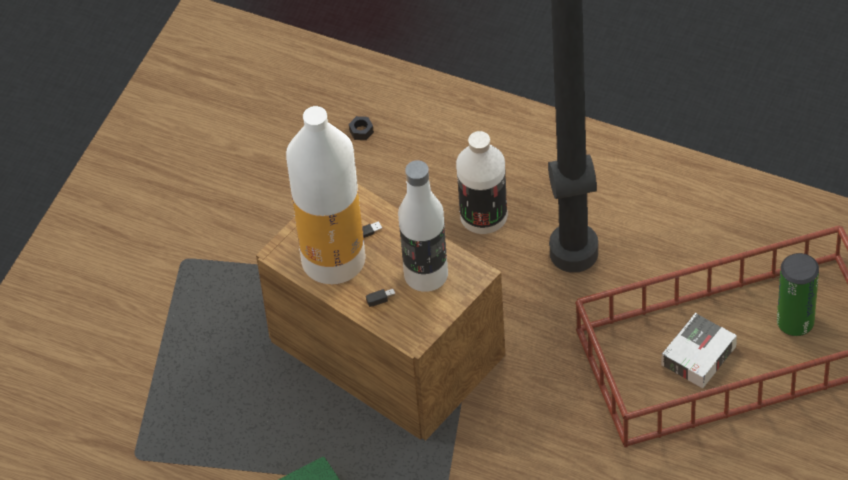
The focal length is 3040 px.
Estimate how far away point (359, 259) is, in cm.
412.2
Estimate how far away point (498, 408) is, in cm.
423.7
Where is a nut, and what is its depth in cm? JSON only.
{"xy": [361, 123], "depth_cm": 454.3}
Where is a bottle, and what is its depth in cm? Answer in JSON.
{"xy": [422, 232], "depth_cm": 400.8}
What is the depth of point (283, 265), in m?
4.15
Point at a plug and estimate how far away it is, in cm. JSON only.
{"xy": [379, 297], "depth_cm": 409.8}
